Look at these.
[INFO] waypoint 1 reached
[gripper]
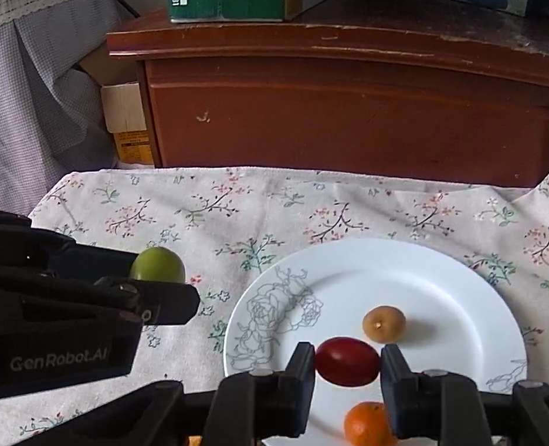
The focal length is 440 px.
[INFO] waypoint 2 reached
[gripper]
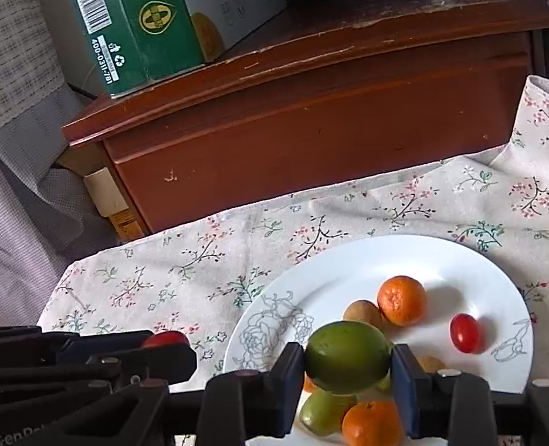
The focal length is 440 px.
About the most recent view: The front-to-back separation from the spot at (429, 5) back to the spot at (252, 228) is 4 inches.
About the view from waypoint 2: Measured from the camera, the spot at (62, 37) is 29 inches away.
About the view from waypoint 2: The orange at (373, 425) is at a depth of 8 inches.
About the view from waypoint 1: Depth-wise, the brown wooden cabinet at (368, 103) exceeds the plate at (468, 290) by 3 inches.
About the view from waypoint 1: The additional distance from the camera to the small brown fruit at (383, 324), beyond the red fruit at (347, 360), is 6 inches.
